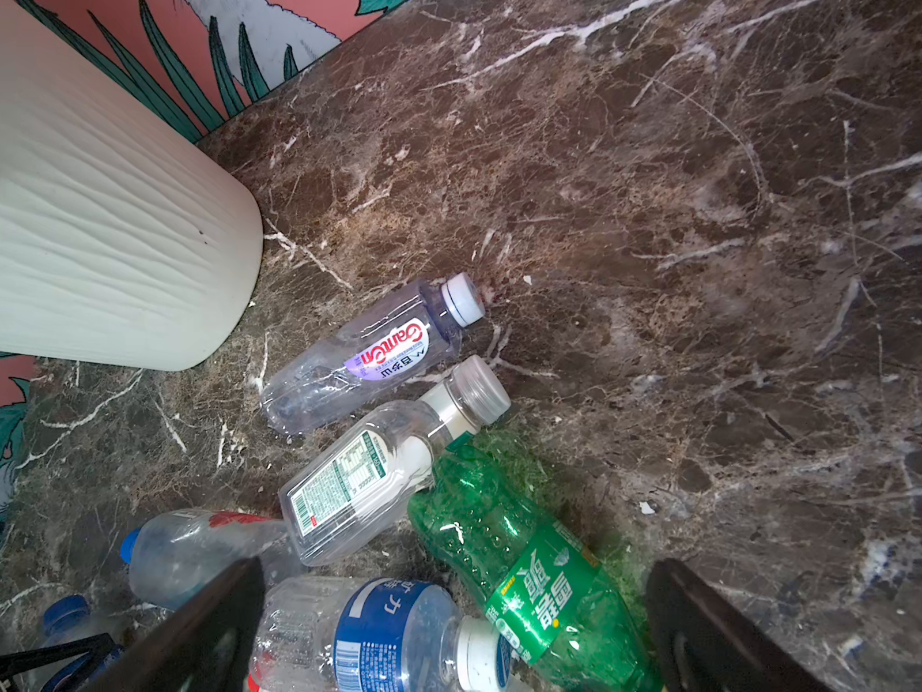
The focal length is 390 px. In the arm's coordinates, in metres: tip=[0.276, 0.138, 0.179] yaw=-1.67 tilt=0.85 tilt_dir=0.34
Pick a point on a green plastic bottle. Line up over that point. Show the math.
Green plastic bottle: at (527, 557)
Where the gripper would land: (554, 524)
Error right in the image ≈ -0.012 m
Error up in the image ≈ -0.012 m
Image right, in the arm's axes = (cos(yaw), sin(yaw)) = (cos(-1.67), sin(-1.67)) = (-0.099, -0.995)
Image up, in the arm's axes = (-sin(yaw), cos(yaw)) = (0.995, -0.099)
Move = error right · image right + error up · image up = -0.012 · (-0.099, -0.995) + (-0.012) · (0.995, -0.099) = (-0.011, 0.013) m
Goal = tip + move = (0.276, 0.138) + (-0.011, 0.013) = (0.265, 0.151) m
Length of the move = √((-0.011)² + 0.013²) = 0.017 m
Lined up to begin with (within 0.02 m)? 0.017 < 0.02, so yes
